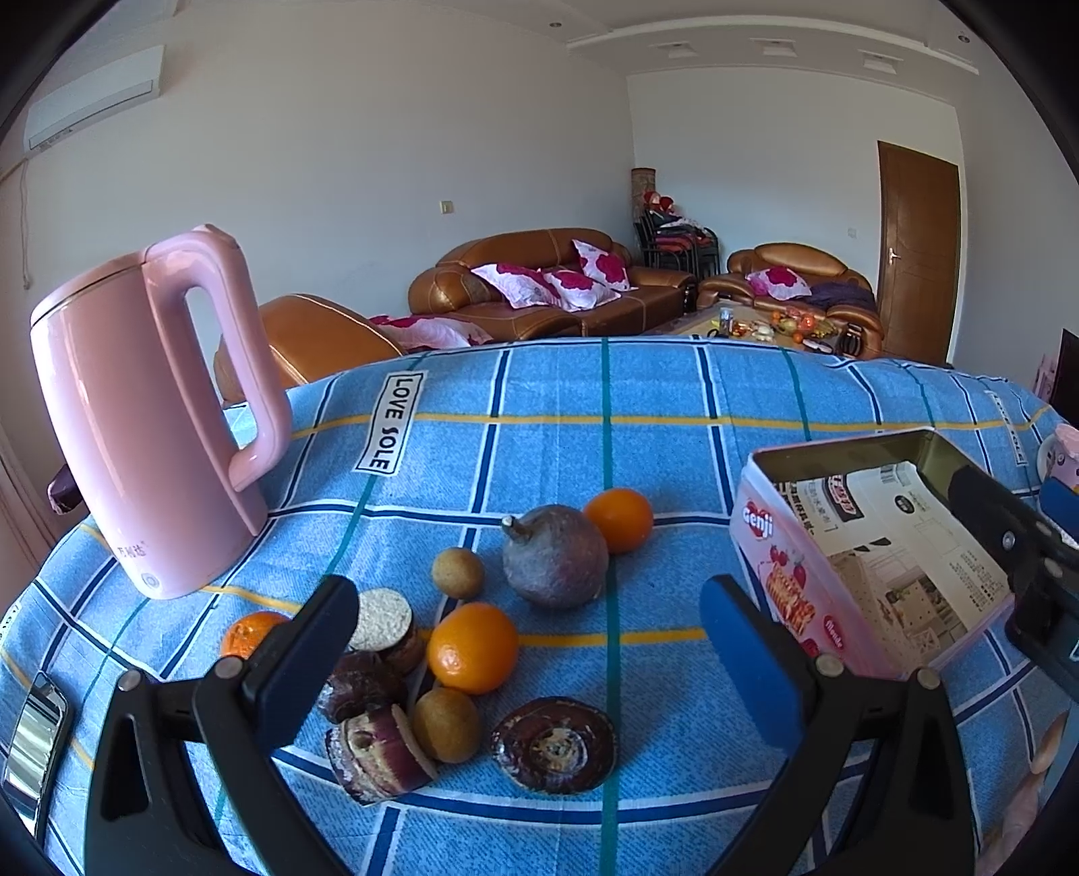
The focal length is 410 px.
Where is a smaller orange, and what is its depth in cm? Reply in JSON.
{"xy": [620, 512], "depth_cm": 20.0}
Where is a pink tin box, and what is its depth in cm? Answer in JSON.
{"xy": [807, 591], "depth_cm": 13.8}
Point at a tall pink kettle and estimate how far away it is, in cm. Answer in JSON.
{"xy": [185, 463], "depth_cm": 18.7}
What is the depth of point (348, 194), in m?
1.734
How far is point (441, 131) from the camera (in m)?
1.947
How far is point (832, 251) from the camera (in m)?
2.640
